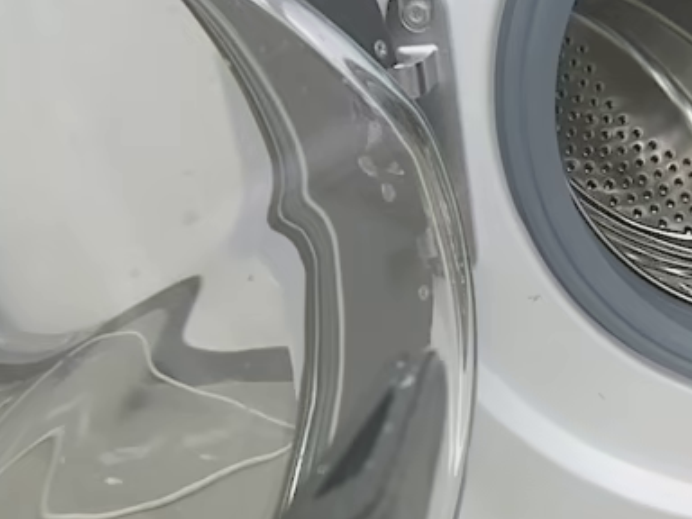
The spot at pixel [458, 127] sits 17.9 inches from the camera.
The distance separating the spot at pixel [615, 348] and the spot at pixel [561, 262] is roughly 2.4 inches.
The spot at pixel [573, 483] sits 19.8 inches from the camera.
The actual distance between the spot at pixel [458, 127] and the spot at pixel [424, 78] is close to 1.3 inches.
Comparing the spot at pixel [642, 145] with the spot at pixel [615, 348], the object at greater depth is the spot at pixel [642, 145].
